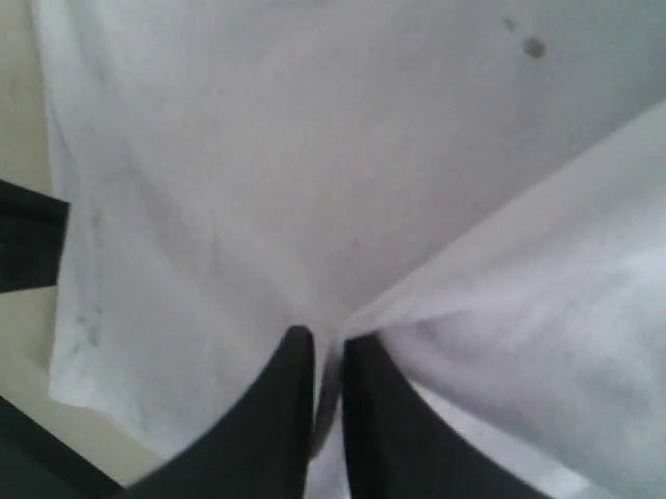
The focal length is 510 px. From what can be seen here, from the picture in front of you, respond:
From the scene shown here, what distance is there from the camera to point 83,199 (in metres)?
0.23

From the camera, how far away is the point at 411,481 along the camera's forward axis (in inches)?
2.45

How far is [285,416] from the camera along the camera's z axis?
7.9 cm

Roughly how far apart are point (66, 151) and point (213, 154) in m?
0.09

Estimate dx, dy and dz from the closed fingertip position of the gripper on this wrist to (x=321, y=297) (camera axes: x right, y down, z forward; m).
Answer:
(-0.003, -0.008, 0.056)

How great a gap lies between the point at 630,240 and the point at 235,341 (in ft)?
0.47

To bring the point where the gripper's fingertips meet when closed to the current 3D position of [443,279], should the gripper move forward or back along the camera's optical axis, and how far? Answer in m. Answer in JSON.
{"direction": "forward", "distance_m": 0.029}

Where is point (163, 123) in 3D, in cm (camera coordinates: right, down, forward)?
(-6.3, -3.9, 19.4)

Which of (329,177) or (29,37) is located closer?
(329,177)

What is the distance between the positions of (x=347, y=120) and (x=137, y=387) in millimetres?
173

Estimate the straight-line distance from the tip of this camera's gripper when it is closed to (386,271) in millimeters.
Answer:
47

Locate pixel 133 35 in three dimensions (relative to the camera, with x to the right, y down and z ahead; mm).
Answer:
(-72, -70, 189)

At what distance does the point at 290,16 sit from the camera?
0.15 m

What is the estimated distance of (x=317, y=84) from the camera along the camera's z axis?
156 mm

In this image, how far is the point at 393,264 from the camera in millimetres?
158

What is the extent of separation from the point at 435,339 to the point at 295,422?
84mm

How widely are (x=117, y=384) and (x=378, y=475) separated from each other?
8.89 inches

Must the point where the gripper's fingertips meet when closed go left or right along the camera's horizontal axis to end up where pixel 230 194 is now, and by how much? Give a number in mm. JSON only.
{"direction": "left", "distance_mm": 36}

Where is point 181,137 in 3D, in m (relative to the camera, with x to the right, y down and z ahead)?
(-0.055, -0.033, 0.191)

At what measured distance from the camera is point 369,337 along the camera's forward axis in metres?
0.11

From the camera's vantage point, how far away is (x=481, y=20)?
127 millimetres

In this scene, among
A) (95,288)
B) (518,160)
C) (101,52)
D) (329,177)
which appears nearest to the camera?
(518,160)

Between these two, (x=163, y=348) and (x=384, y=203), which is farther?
(x=163, y=348)

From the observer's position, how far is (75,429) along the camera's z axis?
0.30 metres

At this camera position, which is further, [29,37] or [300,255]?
[29,37]

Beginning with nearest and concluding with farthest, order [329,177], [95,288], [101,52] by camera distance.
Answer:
1. [329,177]
2. [101,52]
3. [95,288]

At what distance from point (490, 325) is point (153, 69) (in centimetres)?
14.6
